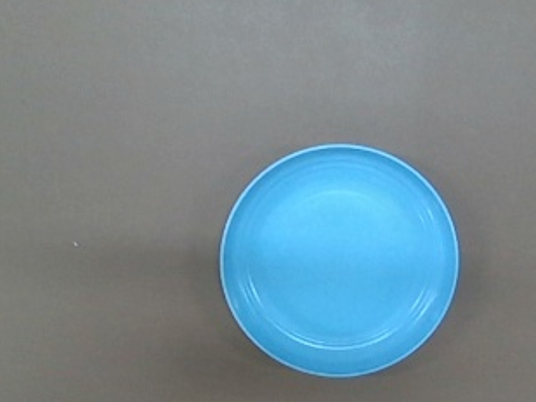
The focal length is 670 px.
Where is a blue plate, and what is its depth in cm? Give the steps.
Location: (339, 241)
Edge pixels: (221, 261), (458, 261)
Apparent size = 458 - 221 = 237 px
Physical size ≈ 19.7 cm
Depth = focal length · physical size / apparent size = 670 · 19.7 / 237 = 55.7 cm
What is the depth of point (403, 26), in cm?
54.0
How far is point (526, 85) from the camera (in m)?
0.550
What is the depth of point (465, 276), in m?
0.582
